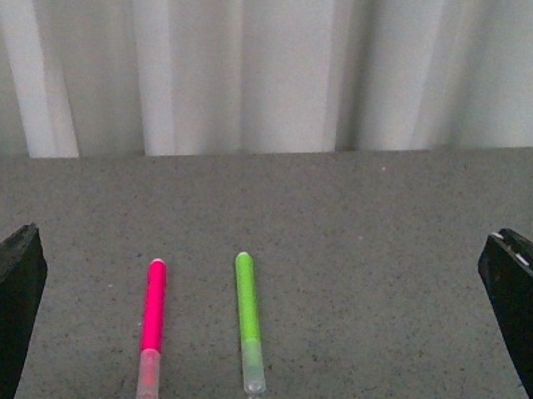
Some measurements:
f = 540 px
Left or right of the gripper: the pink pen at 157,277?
left

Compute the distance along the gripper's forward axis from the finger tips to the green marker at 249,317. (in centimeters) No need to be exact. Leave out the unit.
22

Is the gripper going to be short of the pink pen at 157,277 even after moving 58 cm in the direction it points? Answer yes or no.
No

